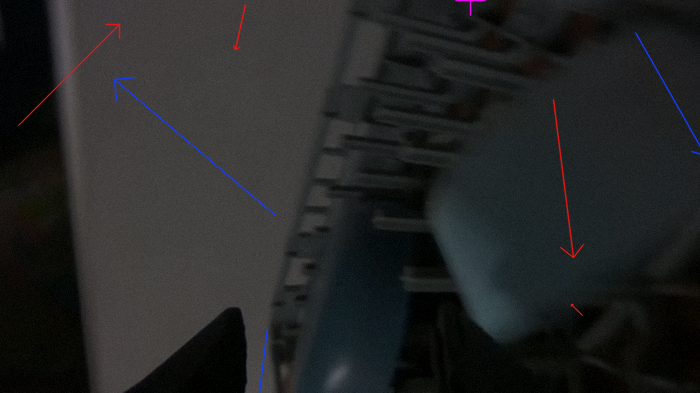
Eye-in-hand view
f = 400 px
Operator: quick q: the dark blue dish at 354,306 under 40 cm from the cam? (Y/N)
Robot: Y
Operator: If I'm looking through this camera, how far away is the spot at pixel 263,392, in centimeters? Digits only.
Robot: 85.8
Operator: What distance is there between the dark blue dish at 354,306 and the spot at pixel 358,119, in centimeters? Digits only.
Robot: 20.0
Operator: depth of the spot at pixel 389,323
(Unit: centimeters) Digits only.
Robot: 24.6
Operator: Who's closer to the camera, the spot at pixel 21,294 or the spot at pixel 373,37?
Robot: spot at pixel 373,37
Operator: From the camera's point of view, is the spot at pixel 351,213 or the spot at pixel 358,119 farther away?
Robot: spot at pixel 358,119
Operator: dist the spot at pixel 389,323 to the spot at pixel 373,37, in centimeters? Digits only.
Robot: 24.7
